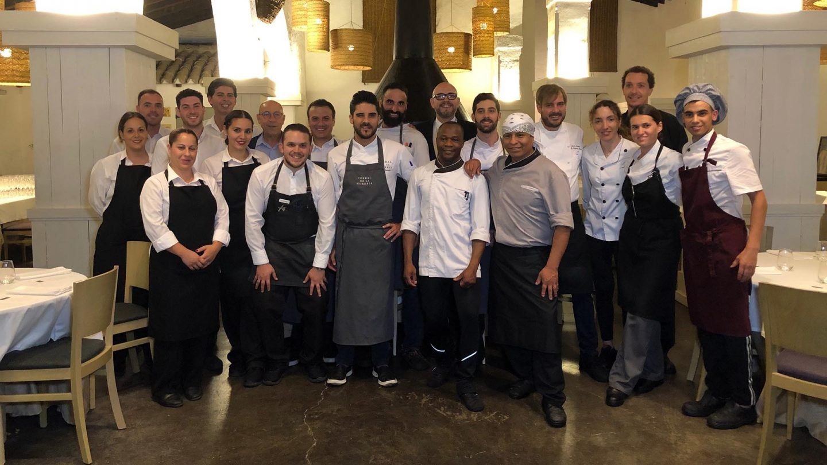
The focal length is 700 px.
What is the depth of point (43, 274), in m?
3.391
